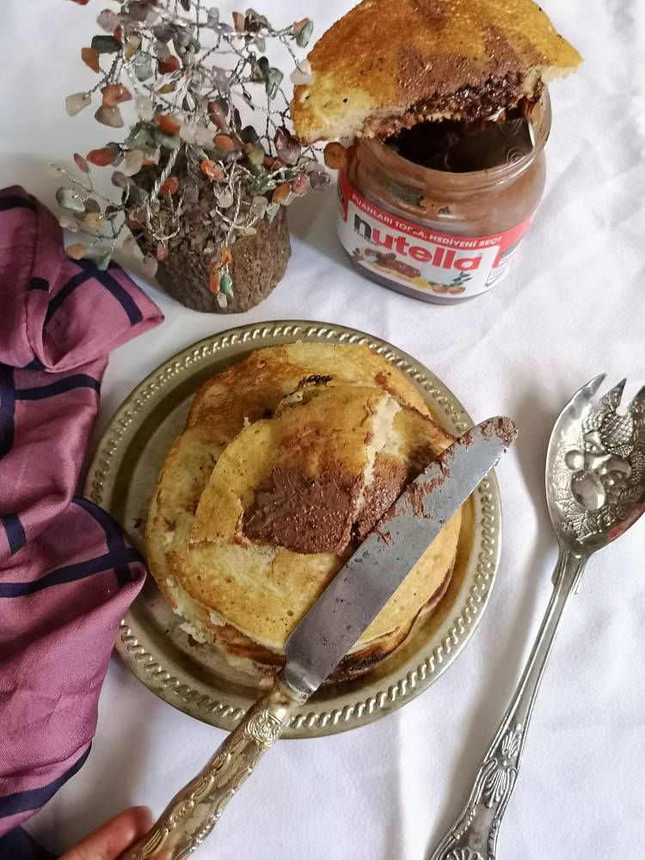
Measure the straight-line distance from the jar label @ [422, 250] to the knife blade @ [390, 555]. 5.8 inches
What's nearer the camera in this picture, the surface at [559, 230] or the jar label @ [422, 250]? the jar label @ [422, 250]
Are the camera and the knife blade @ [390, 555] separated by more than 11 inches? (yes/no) yes
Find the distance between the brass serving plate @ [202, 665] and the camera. 15.5 inches
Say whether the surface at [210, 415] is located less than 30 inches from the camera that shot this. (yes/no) yes
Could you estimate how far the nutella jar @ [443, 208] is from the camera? 16.2 inches
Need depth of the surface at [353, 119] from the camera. 15.0 inches
